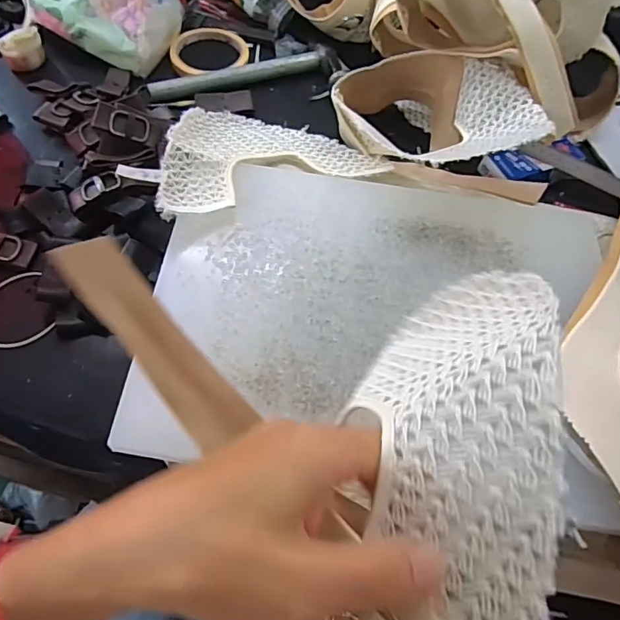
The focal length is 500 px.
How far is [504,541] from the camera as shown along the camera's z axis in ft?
0.620

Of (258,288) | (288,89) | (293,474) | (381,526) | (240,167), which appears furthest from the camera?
(288,89)

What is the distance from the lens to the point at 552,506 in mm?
179

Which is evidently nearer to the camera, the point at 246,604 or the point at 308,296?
the point at 246,604

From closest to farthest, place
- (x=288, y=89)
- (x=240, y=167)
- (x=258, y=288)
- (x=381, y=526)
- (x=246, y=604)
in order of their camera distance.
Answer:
(x=246, y=604) → (x=381, y=526) → (x=258, y=288) → (x=240, y=167) → (x=288, y=89)

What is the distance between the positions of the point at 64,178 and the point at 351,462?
1.310 ft

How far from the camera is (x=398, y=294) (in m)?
0.397

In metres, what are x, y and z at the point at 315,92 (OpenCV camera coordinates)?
(0.006, -0.259, 0.574)

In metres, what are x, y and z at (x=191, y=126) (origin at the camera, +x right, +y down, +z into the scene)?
(-0.117, -0.180, 0.467)

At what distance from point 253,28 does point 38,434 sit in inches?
20.84

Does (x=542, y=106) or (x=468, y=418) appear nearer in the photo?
(x=468, y=418)

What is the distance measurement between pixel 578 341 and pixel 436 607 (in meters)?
0.257

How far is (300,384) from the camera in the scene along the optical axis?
0.354m

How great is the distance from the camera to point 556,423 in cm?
18.0

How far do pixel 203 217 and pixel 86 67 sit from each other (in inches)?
11.91

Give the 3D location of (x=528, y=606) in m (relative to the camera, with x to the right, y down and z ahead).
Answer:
(0.074, 0.100, 0.189)

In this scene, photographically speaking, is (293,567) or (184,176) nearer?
(293,567)

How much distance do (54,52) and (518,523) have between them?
640mm

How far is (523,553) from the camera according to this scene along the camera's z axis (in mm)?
187

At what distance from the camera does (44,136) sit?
0.488 metres

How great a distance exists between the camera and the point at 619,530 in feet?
1.107

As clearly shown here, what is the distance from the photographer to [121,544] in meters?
0.162

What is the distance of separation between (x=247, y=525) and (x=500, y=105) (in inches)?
17.74
